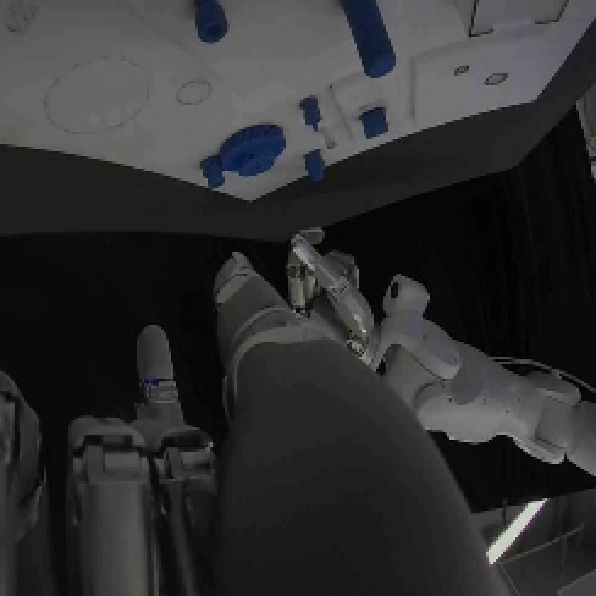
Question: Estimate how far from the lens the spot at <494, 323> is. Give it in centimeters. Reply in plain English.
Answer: The spot at <494, 323> lies at roughly 135.9 cm from the camera.

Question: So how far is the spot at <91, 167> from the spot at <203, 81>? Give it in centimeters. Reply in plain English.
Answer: Going straight from the spot at <91, 167> to the spot at <203, 81> covers 10.8 cm.

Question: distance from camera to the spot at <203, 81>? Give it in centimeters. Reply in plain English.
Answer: Looking through the camera, the spot at <203, 81> is about 19.6 cm away.

